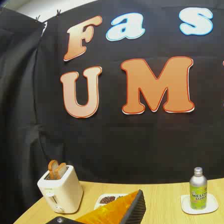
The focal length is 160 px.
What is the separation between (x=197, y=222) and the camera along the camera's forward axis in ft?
1.159

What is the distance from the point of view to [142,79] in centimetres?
75.5

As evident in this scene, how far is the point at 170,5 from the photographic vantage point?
2.189 ft

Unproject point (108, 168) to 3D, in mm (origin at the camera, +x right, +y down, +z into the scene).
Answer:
(-41, 365, 903)

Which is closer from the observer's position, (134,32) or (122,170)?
(134,32)

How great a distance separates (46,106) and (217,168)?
44.07 inches

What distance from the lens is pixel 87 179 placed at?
995 millimetres

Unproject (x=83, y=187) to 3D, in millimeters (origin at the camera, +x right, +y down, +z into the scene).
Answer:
(-189, 429, 773)

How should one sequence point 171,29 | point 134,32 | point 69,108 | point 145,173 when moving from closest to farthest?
point 171,29 < point 134,32 < point 145,173 < point 69,108

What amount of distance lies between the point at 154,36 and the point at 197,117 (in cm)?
50.3

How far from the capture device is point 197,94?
66.8 cm

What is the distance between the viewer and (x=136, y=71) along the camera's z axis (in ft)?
2.502

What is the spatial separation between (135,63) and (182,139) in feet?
1.582

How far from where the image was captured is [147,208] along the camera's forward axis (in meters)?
0.514

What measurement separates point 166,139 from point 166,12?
0.771 m

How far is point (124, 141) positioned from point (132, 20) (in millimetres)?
732

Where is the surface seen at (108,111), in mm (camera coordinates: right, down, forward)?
(-16, -3, 847)

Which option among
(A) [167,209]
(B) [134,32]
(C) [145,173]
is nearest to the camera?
(A) [167,209]

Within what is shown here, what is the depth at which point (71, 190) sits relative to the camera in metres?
0.581

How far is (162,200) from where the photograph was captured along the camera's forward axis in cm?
54.6

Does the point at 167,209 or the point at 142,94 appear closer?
the point at 167,209

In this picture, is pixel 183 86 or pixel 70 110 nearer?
pixel 183 86

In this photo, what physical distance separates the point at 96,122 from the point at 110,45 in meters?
0.460
